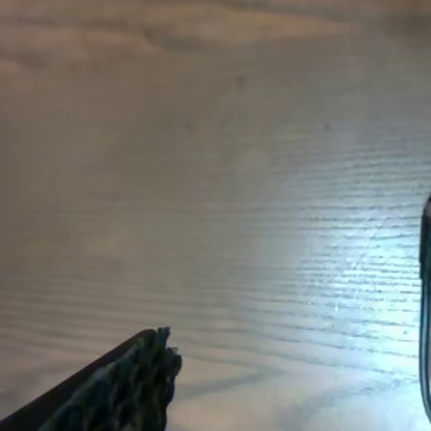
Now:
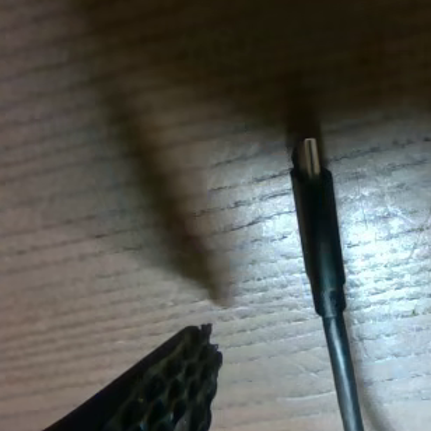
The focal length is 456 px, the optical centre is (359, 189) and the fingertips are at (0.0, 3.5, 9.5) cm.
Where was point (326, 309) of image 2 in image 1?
[424, 290]
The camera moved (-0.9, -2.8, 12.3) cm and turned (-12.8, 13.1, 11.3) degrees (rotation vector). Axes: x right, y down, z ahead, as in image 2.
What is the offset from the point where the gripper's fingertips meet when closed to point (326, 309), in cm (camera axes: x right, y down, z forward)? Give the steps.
In image 1: (424, 290)
Lens distortion: small
Without the rotation = (424, 290) rotated by (12.8, -13.1, -11.3) degrees = (327, 182)
Parallax in y = 182 − 309 = -127 px
Pixels from centre = 182 − 189 = -7 px
Depth = (focal length × move down − pixels from centre × move ahead) ÷ parallax = (456 × (-2.8) − (-7) × 12.3) ÷ (-127) = (-1276.8 − (-86.1)) ÷ (-127) = -1190.7 ÷ (-127) = 9.4 cm
Right of the camera = (x − centre x) × depth ÷ focal length = (326 − 359) × 9.4 ÷ 456 = -0.7 cm
Down from the camera = (y − centre y) × depth ÷ focal length = (309 − 189) × 9.4 ÷ 456 = 2.5 cm
Offset = (right, down, depth) − fingertips = (-0.7, 2.5, 9.4) − (0.0, 3.5, 9.5) = (-0.7, -1.0, -0.1) cm
Between the fingers? yes
